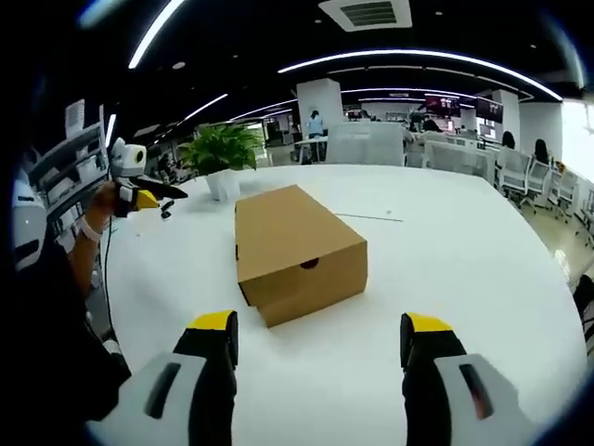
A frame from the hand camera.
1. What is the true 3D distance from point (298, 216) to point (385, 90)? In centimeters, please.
618.9
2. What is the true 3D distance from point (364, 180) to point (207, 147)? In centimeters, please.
63.5
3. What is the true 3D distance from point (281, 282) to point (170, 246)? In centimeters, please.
47.9
